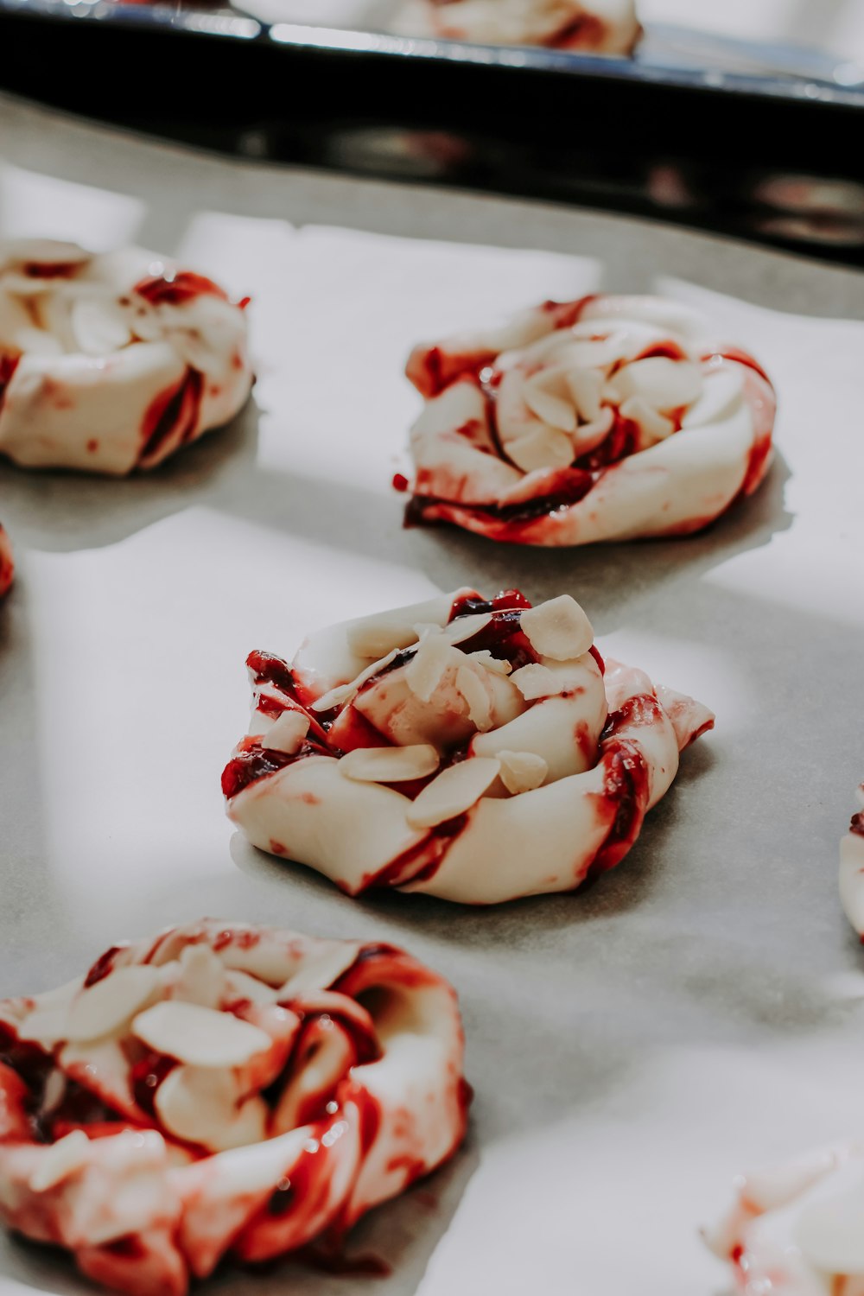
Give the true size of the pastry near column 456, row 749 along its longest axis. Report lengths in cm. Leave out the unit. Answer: 8.2
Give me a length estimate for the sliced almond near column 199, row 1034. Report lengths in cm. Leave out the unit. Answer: 2.0
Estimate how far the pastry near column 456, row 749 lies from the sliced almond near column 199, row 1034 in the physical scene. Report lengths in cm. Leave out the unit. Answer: 8.1
